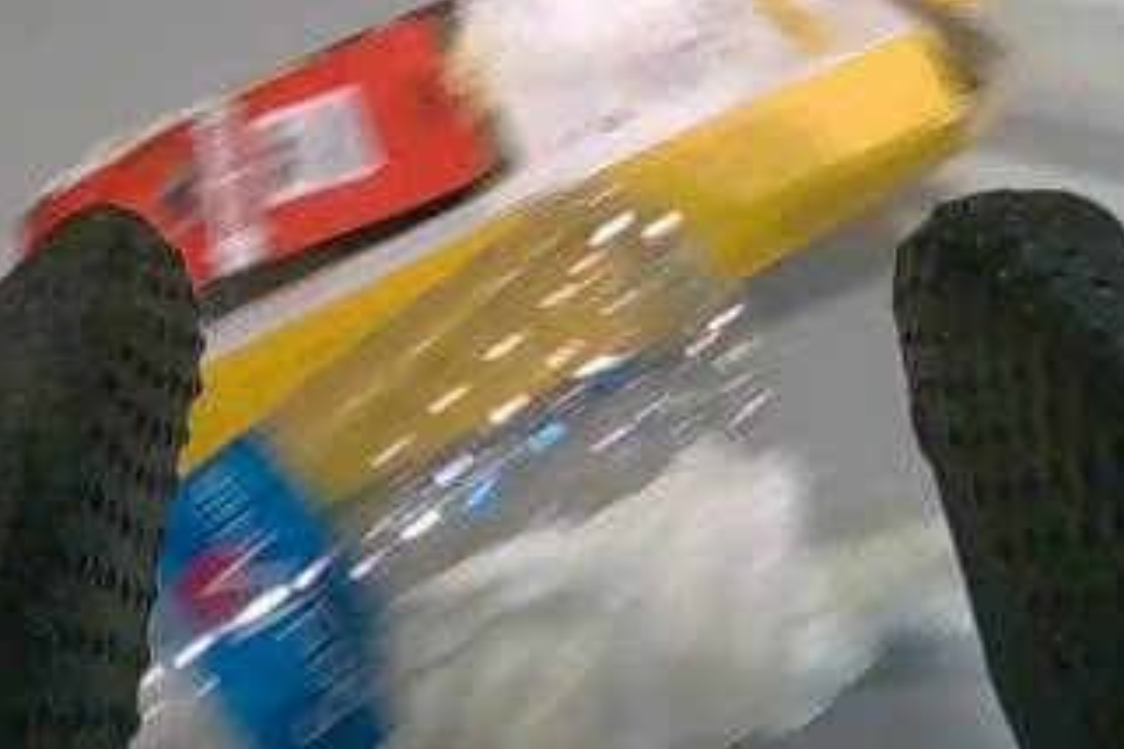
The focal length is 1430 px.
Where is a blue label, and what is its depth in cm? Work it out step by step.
Position in the image: (257, 593)
Edge pixels: (204, 669), (349, 577)
Span in pixels = √((349 − 204)² + (669 − 577)²) = 172 px
Actual span ≈ 2.0 cm
Depth = focal length × actual span ÷ span in pixels = 1430 × 2.0 ÷ 172 = 16.6 cm
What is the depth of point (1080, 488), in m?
0.078
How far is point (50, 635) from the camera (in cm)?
7.1
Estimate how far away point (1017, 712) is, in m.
0.086
